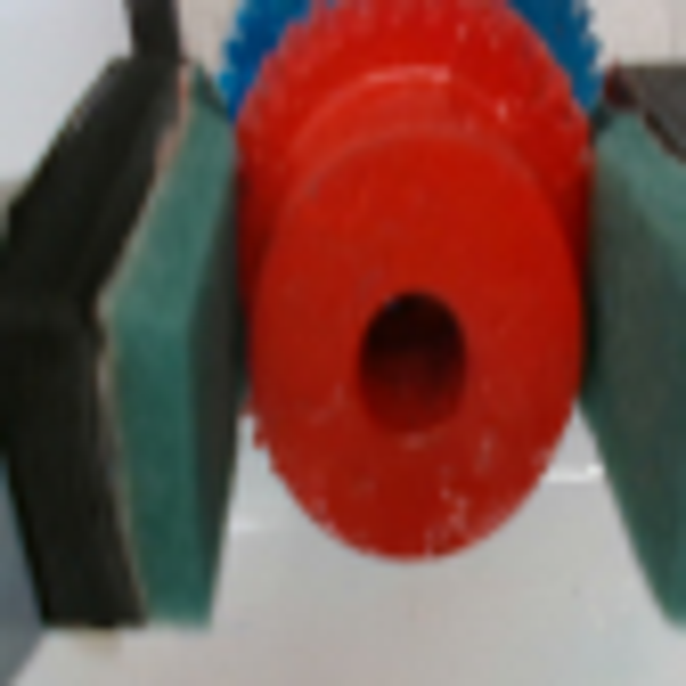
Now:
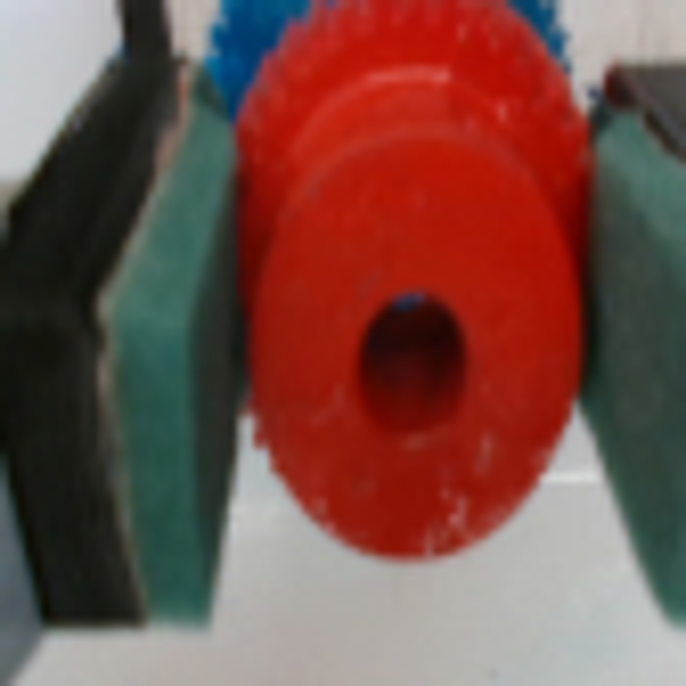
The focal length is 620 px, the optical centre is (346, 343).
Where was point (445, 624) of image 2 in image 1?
[471, 629]
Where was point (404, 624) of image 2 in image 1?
[430, 631]
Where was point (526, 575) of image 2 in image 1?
[552, 577]
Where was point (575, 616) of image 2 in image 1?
[602, 617]
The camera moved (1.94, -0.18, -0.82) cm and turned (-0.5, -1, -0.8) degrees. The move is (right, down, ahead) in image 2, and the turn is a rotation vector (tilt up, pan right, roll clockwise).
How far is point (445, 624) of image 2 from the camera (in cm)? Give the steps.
In image 1: (471, 629)
Lens distortion: too large to triangulate
Depth ≈ 37.0 cm
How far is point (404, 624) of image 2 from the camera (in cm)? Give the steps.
In image 1: (430, 631)
Lens distortion: too large to triangulate
Depth ≈ 37.0 cm
